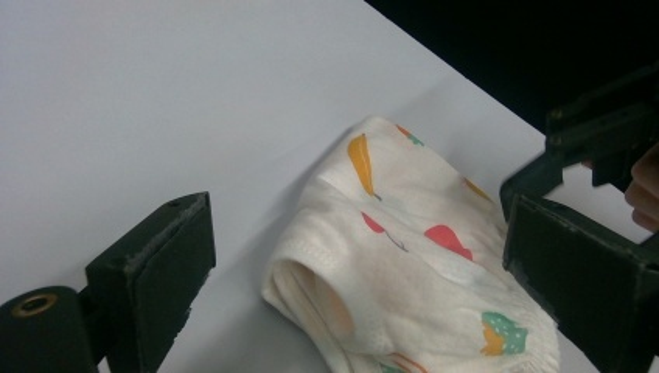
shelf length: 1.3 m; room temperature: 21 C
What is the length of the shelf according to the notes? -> 1.3 m
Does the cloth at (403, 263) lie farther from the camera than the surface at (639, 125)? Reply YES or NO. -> NO
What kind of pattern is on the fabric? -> colourful fruit and vegetable-like shapes
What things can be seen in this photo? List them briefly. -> fabric item, white surface, black gripper jaws, part of a hand
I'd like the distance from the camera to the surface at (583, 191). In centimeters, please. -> 33.3 cm
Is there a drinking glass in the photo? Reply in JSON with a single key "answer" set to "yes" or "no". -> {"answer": "no"}
